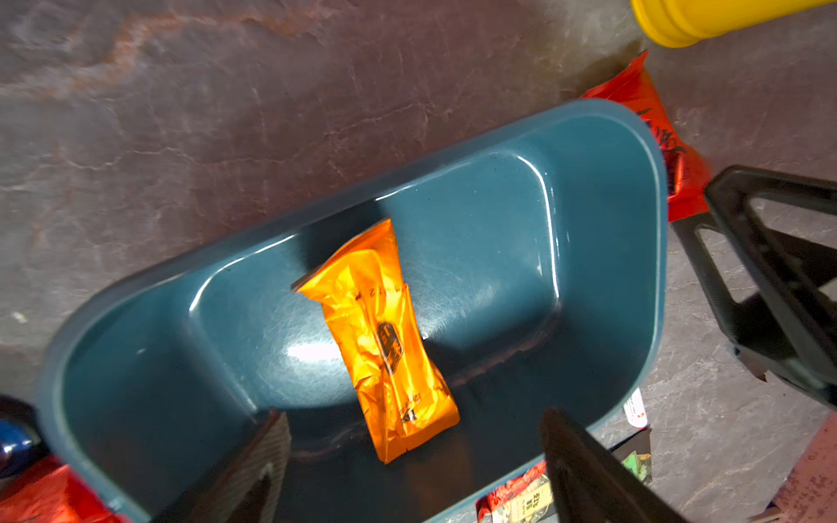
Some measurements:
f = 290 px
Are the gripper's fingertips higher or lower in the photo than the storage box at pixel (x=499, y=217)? lower
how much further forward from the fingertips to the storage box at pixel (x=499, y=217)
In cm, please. 11.0 cm
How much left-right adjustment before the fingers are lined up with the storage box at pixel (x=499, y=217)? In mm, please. right by 52 mm
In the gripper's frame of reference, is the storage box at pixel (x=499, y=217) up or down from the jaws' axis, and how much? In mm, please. up by 28 mm
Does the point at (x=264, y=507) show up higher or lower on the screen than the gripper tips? lower
